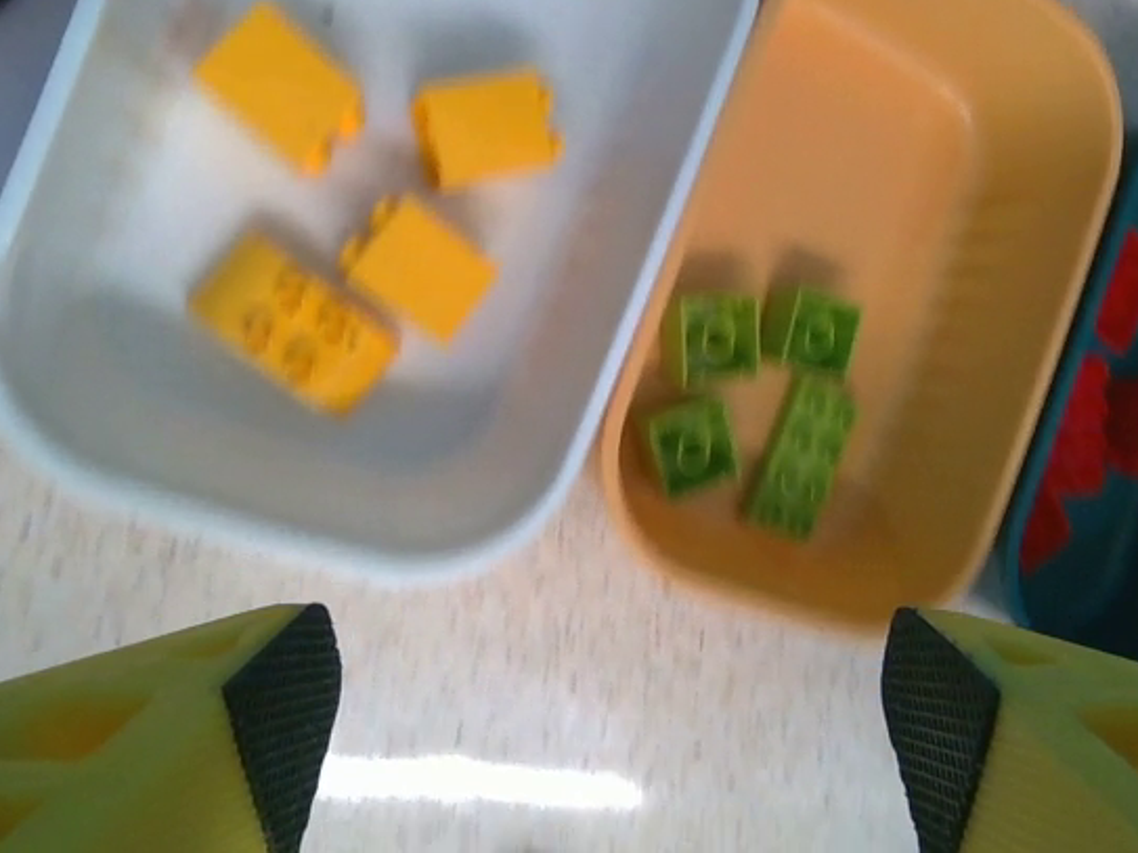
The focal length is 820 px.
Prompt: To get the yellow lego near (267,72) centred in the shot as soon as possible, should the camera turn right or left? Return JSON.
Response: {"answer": "left"}

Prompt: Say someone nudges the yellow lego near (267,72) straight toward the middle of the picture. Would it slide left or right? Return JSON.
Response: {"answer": "right"}

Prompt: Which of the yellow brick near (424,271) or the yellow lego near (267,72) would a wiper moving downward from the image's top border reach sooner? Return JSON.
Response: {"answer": "the yellow lego"}

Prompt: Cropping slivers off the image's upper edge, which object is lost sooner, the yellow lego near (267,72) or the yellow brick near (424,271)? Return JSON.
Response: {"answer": "the yellow lego"}

